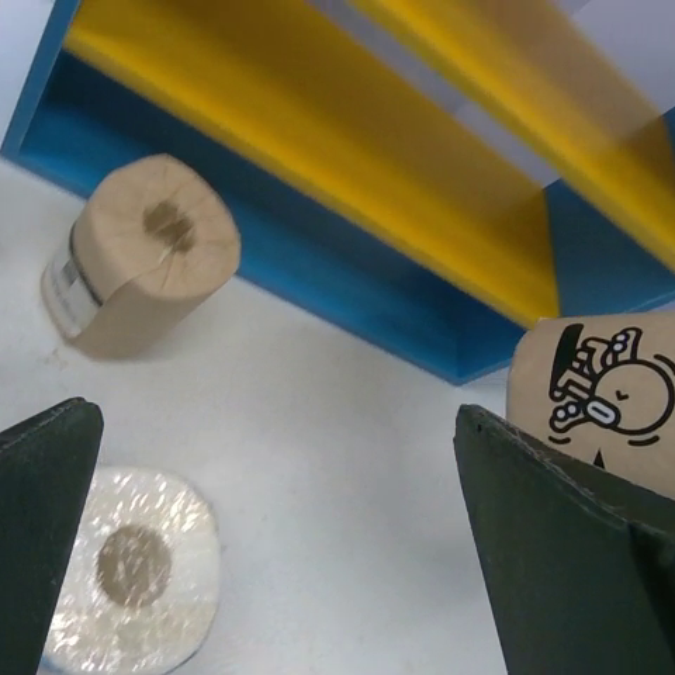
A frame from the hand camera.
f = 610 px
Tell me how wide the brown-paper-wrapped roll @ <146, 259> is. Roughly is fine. about 4 inches
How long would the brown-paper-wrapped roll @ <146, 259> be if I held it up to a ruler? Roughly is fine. about 6 inches
